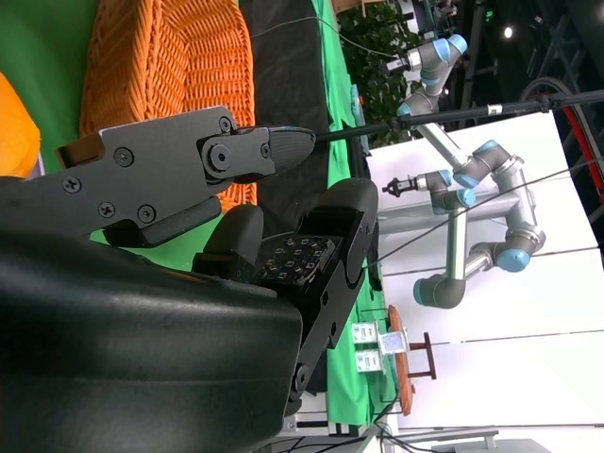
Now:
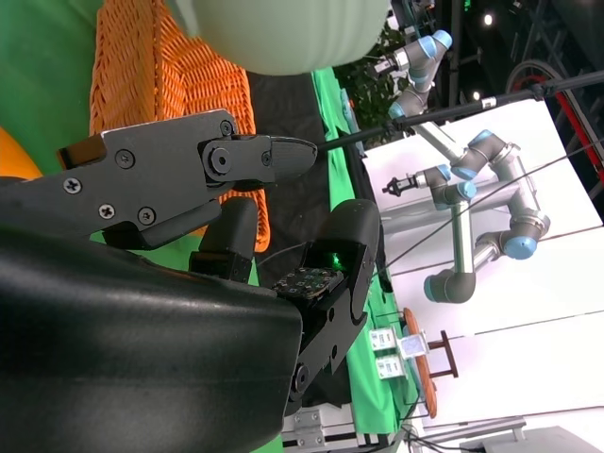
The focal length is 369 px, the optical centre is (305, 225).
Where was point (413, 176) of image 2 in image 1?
[414, 179]
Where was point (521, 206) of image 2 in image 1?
[518, 219]
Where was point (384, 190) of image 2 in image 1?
[384, 189]
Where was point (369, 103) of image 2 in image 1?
[380, 103]
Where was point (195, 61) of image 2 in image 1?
[202, 32]
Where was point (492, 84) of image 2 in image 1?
[505, 97]
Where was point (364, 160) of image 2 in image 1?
[368, 159]
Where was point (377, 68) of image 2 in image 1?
[389, 66]
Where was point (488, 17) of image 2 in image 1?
[508, 30]
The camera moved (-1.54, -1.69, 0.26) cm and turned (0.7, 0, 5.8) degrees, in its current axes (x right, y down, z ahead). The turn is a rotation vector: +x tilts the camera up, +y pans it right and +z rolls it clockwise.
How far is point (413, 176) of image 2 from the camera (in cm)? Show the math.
Same point in image 1: (414, 179)
Lens distortion: small
With the camera's turn undone = (414, 179) rotated by (-0.7, 0, -5.8) degrees = (409, 173)
Disparity in x = 409 - 413 = -4 px, too small to triangulate
Depth: about 155.9 cm
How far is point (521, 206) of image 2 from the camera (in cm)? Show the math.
Same point in image 1: (518, 219)
Lens distortion: small
With the camera's turn undone = (518, 219) rotated by (-0.7, 0, -5.8) degrees = (516, 202)
Disparity in x = 516 - 521 = -5 px, too small to triangulate
Depth: about 160.9 cm
